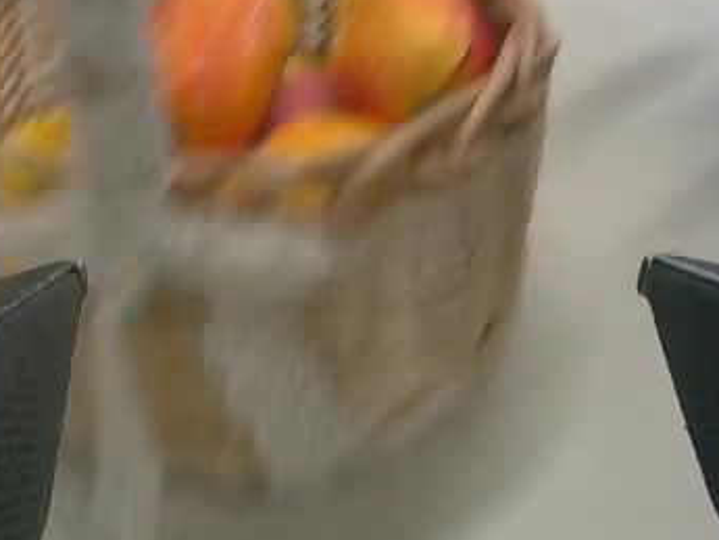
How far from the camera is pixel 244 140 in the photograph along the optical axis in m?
0.24

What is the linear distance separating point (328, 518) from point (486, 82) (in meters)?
0.12

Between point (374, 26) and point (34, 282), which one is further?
point (374, 26)

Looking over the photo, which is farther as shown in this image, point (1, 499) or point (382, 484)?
point (382, 484)

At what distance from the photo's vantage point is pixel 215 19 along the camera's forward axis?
0.25 metres

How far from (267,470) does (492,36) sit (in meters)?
0.14

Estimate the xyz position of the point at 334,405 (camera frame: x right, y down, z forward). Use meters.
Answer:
(-0.007, 0.034, 0.209)

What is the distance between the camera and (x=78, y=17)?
0.13 meters

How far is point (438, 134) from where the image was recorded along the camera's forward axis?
18.2 centimetres

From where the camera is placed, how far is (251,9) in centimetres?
25.2

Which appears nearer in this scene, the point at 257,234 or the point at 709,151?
the point at 257,234

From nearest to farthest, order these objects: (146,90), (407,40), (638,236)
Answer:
(146,90), (407,40), (638,236)

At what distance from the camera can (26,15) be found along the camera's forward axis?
0.28 metres

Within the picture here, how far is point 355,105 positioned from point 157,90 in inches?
3.91

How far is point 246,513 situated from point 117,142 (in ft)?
0.39

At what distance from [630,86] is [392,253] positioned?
0.24 m

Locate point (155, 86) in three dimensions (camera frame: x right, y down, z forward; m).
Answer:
(-0.036, -0.032, 0.141)

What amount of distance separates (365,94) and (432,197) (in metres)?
0.06

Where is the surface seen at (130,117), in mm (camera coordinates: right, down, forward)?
(-40, -27, 140)

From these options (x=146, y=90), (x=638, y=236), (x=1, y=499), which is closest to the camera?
(x=1, y=499)

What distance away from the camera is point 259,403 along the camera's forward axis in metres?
0.20

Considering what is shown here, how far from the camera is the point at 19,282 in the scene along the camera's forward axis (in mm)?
84

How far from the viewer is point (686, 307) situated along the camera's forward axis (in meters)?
0.10
